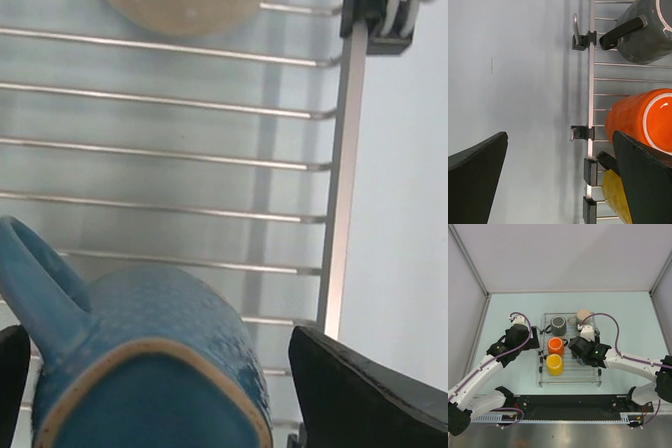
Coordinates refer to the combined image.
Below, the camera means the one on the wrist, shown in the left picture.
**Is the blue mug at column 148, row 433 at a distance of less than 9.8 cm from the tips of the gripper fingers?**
yes

